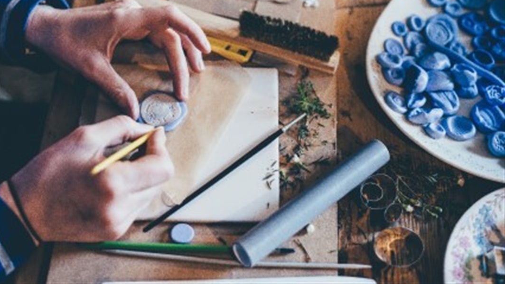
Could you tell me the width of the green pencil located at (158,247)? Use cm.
0.7 centimeters
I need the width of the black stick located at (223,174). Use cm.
0.5 centimeters
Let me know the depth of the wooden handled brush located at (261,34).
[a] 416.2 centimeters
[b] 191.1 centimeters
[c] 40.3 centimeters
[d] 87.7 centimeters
[d]
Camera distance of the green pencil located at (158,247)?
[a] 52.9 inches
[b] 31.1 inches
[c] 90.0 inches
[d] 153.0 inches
[b]
